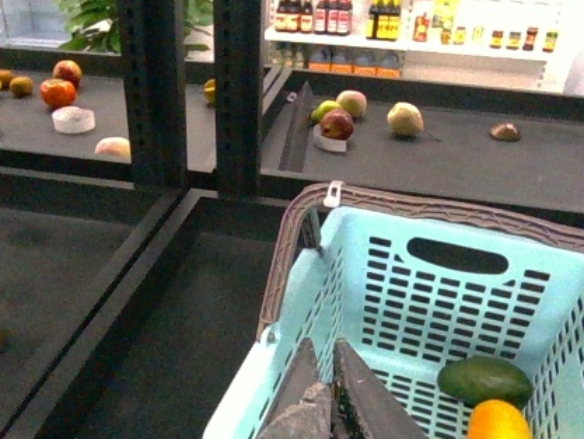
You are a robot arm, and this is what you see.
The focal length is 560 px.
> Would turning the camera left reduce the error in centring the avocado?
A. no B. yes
A.
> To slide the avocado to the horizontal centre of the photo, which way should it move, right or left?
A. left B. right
A.
